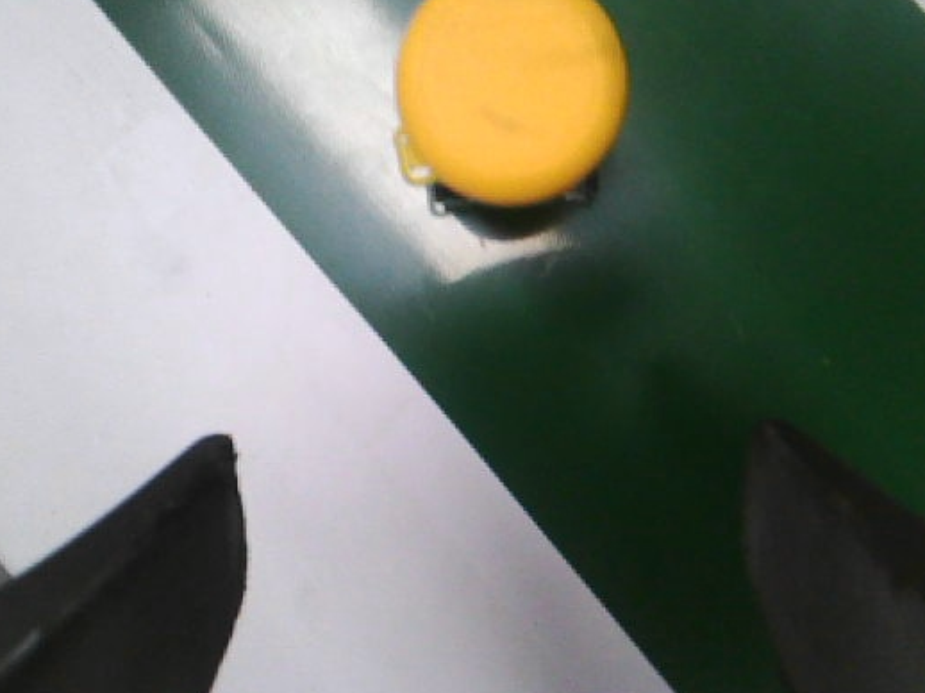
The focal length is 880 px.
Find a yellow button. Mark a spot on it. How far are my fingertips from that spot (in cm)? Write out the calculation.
Where the fingertips would meet: pixel (511, 497), depth: about 11.7 cm
Yellow button: pixel (513, 84), depth: about 14.2 cm
Ahead = object depth - fingertip depth = 14.2 - 11.7 = 2.5 cm
Right of the fingertips: about 0.1 cm
Down from the fingertips: about -6.0 cm
Straight-line distance = sqrt(ahead^2 + right^2 + down^2) = sqrt(2.5^2 + 0.1^2 + (-6.0)^2) = 6.5 cm
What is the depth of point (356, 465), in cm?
28.3
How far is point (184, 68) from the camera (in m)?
0.217
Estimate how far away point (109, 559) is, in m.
0.083
